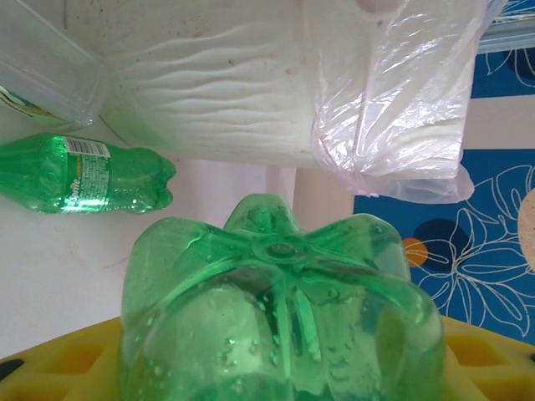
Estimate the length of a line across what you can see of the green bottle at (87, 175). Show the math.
Actual span ≈ 5.4 cm
Edges: (87, 140), (87, 212)
Span in the image = 212 − 140 = 72 px
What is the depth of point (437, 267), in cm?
67.6
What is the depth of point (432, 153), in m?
0.195
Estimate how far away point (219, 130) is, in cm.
25.7
